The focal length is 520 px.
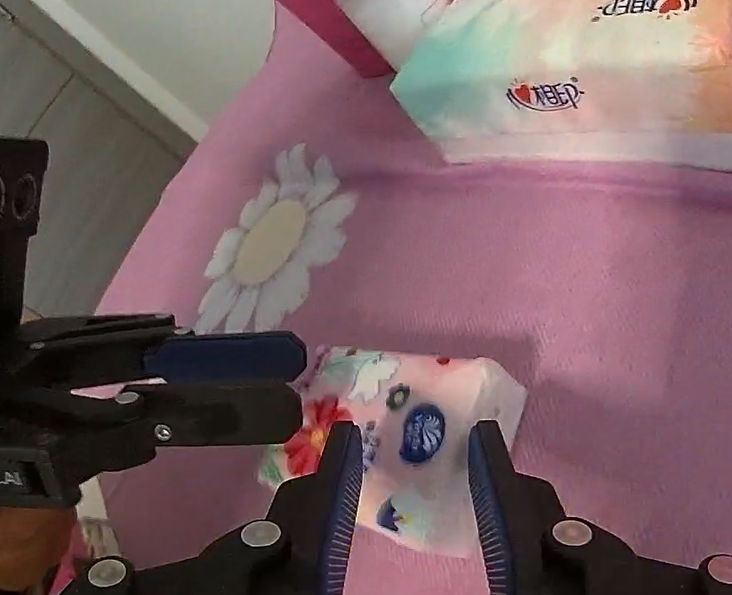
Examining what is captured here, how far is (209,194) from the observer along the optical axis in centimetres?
42.5

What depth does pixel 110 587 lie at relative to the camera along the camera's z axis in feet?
0.205

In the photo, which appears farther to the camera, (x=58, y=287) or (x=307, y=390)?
(x=58, y=287)

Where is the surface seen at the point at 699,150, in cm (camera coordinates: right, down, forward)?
(9.7, -4.4, 12.5)

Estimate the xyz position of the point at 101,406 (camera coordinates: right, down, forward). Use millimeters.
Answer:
(-72, 29, 125)

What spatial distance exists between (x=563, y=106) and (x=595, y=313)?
0.065 m

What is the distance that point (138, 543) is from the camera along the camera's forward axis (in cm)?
24.0

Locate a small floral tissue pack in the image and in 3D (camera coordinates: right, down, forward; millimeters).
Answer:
(413, 385), at (13, 24, 140)

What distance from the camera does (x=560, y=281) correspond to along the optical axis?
0.156 m

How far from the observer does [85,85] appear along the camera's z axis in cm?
122.1

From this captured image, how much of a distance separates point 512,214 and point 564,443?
0.295 feet

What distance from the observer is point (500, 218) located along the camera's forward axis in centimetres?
18.8

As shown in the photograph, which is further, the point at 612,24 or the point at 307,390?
the point at 307,390

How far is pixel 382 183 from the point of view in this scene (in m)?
0.254

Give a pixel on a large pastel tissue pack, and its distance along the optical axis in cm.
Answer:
(590, 49), 12.4 cm

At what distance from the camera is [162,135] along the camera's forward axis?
138.8 cm

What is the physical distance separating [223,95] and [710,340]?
125.8 centimetres

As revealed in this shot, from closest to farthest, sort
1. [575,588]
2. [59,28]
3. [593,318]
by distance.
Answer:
[575,588] < [593,318] < [59,28]

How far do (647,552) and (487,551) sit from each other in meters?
0.050
